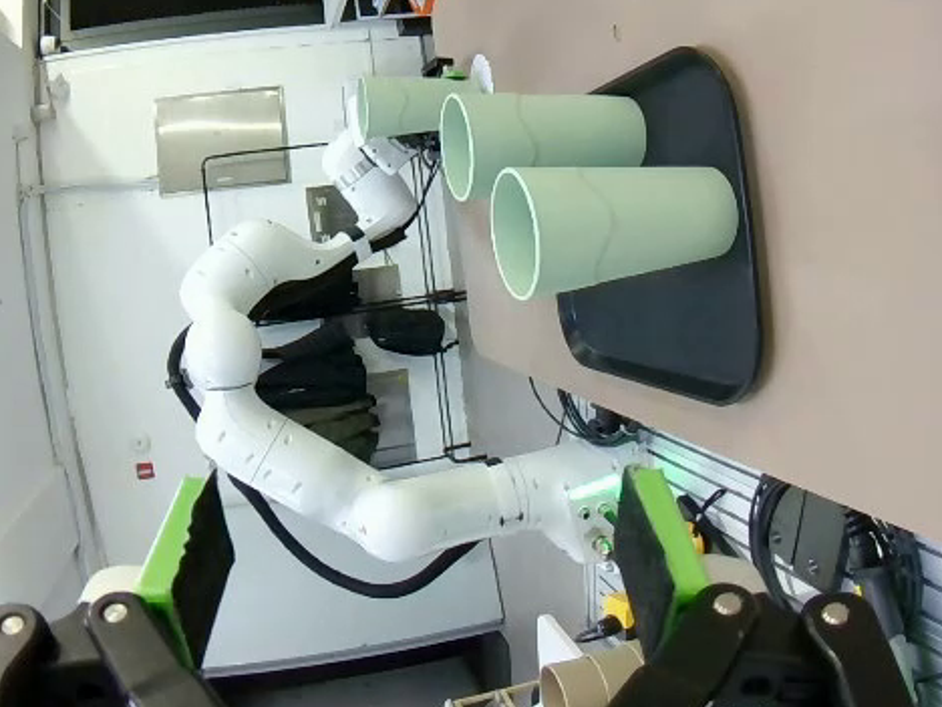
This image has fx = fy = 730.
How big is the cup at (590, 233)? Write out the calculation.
True size ~ 17.2 cm
Edges: (492, 233), (735, 233)
Size in pixels = 735 - 492 = 243 px
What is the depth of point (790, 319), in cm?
43.3
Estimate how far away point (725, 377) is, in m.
0.510
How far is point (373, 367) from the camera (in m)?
4.329
